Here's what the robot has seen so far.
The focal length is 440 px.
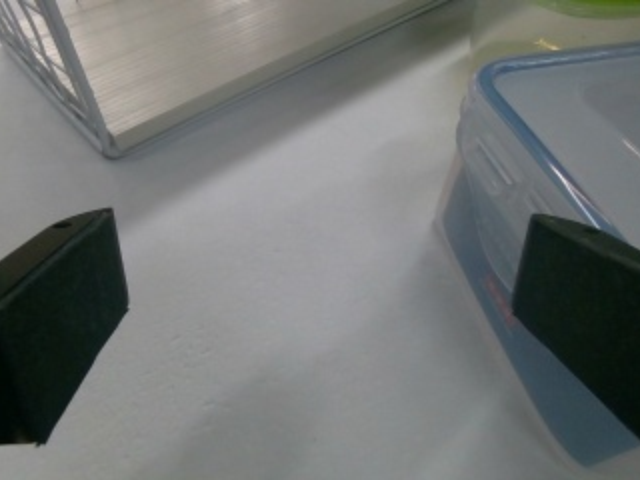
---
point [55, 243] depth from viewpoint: 0.076 m.
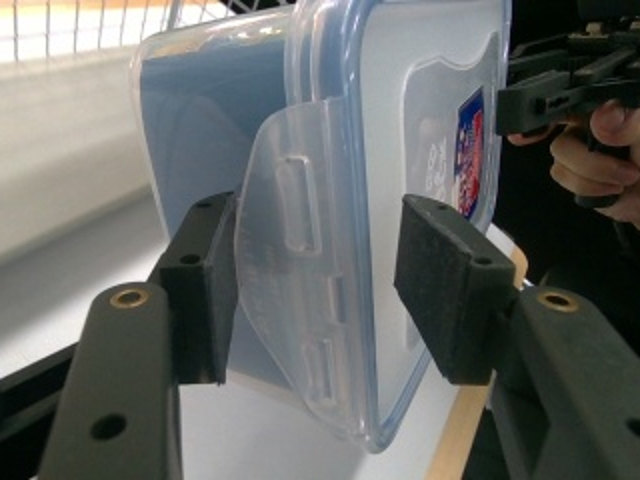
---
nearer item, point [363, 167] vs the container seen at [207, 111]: Point [363, 167].
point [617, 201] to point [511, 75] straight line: 0.112 m.
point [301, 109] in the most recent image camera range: 0.104 m.
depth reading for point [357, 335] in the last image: 0.129 m.
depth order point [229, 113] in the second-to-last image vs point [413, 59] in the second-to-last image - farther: Point [413, 59] in the second-to-last image.
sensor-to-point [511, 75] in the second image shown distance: 0.271 m.
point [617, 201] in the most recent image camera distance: 0.298 m.
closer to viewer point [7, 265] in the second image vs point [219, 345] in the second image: Point [219, 345] in the second image.
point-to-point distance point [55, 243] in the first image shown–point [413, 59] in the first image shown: 0.252 m.
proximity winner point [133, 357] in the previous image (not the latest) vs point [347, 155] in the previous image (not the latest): Point [133, 357] in the previous image (not the latest).
